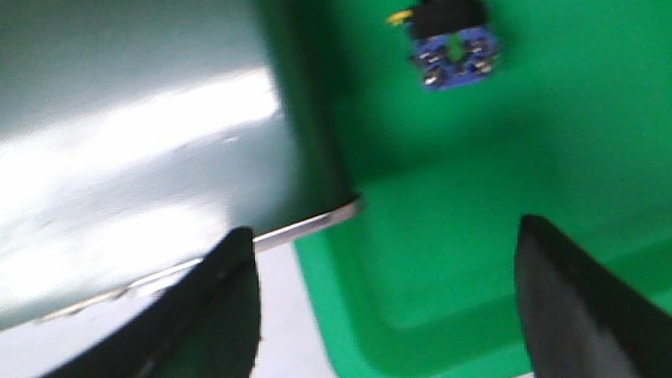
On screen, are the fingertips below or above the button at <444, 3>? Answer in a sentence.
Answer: The fingertips appear below the button at <444, 3> in the photo.
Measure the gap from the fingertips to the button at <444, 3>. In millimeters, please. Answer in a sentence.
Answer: The button at <444, 3> is located 151mm from the end effector's fingertips.
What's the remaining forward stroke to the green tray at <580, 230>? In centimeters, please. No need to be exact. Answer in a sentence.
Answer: To be level with the green tray at <580, 230>, the gripper must still advance 14cm.
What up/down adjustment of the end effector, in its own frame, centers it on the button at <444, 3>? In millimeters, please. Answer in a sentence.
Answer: The up/down move of the end effector in its own frame that lines it up with the button at <444, 3> is 24mm up.
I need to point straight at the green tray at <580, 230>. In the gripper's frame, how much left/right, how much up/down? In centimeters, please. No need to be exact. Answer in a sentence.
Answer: To center the green tray at <580, 230> on the tool axis, the gripper moves 9cm to the right and 8cm down.
